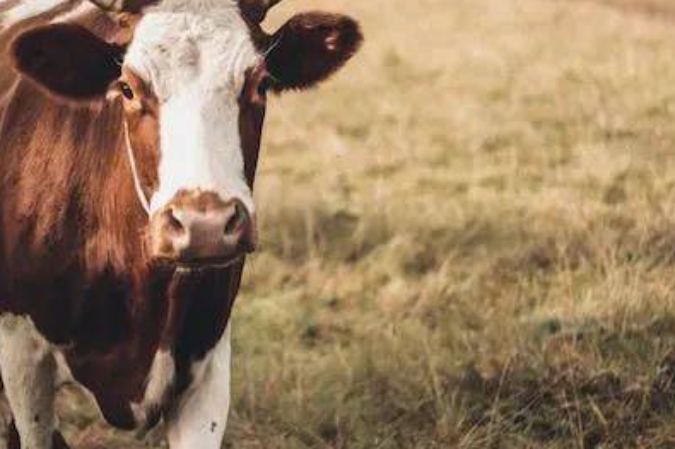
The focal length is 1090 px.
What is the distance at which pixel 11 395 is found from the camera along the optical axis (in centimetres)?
334

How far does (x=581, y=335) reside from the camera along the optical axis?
5.30 metres

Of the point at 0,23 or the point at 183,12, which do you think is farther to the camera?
the point at 0,23

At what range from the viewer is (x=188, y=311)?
2.90 metres

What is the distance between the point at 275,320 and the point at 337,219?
1736mm

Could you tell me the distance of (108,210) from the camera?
2.95 meters

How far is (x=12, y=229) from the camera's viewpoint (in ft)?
10.4

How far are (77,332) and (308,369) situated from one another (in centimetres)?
209

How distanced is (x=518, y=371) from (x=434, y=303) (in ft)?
3.45

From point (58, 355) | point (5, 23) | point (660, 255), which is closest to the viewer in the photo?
point (58, 355)

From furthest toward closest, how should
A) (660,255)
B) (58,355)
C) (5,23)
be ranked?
(660,255) → (5,23) → (58,355)

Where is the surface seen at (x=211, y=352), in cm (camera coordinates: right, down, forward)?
(-35, 36, 302)

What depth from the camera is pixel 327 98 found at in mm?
11985

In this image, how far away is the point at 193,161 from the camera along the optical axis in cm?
251

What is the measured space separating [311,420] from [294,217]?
9.56ft

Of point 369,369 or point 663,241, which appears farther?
point 663,241

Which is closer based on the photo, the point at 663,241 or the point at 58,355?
the point at 58,355

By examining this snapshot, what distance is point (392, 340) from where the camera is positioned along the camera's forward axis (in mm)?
5332

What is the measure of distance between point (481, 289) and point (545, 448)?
72.3 inches

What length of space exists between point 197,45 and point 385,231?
4.47m

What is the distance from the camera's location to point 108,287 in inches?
117

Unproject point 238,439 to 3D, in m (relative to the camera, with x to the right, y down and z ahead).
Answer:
(-0.40, 0.87, 4.37)

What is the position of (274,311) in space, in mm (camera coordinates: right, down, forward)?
(-342, 465, 5821)
